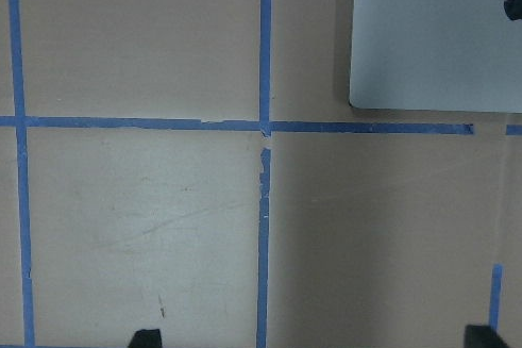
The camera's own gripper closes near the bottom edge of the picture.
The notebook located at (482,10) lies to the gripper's right.
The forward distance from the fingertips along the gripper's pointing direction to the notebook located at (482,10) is 12.8 inches.
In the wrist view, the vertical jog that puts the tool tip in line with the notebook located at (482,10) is 6.4 inches up.
